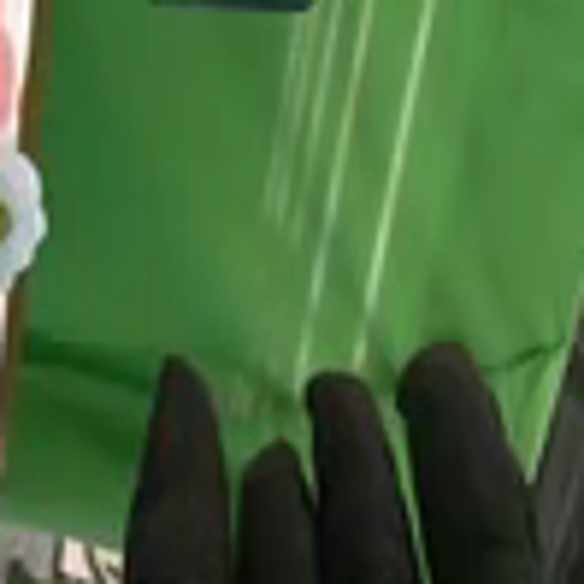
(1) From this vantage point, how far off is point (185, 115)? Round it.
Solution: Point (185, 115) lies at roughly 58 in from the camera.
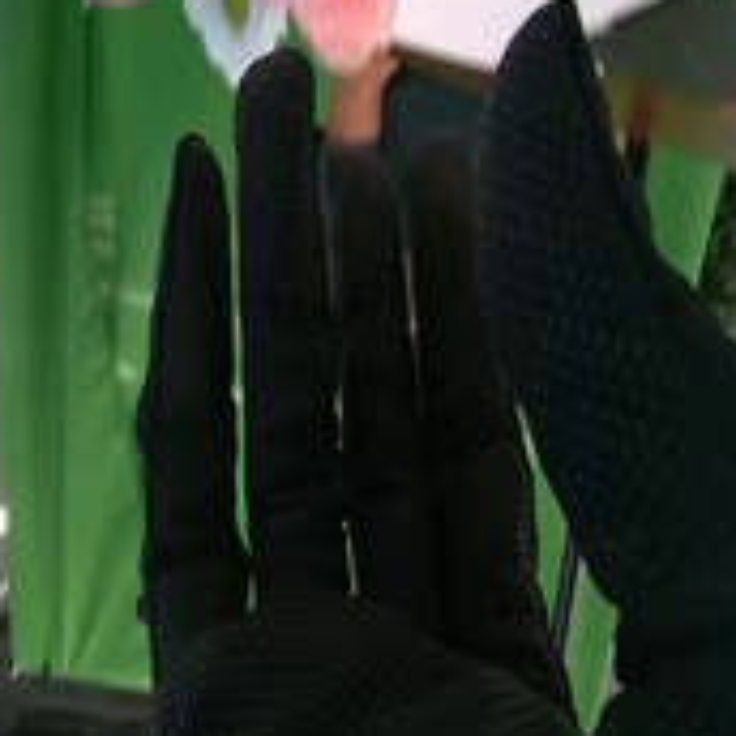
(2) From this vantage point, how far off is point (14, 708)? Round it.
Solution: Point (14, 708) lies at roughly 101 in from the camera.
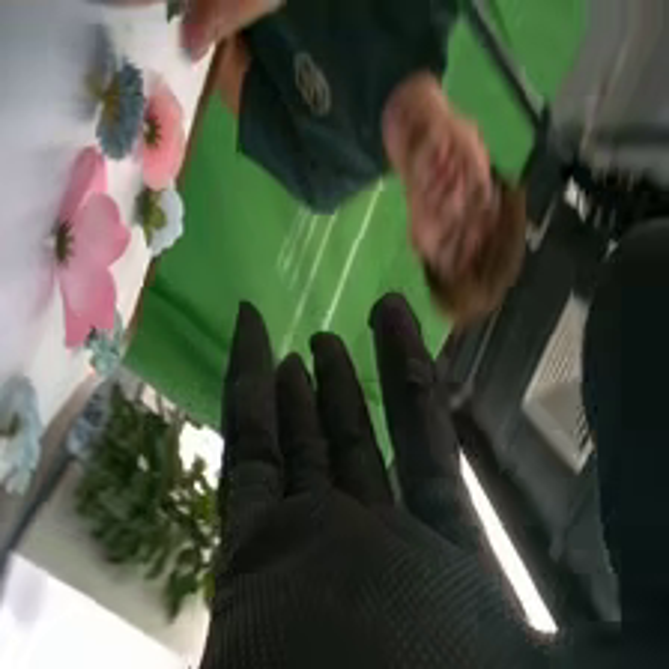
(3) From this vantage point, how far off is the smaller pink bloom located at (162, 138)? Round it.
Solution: The smaller pink bloom located at (162, 138) lies at roughly 11 in from the camera.
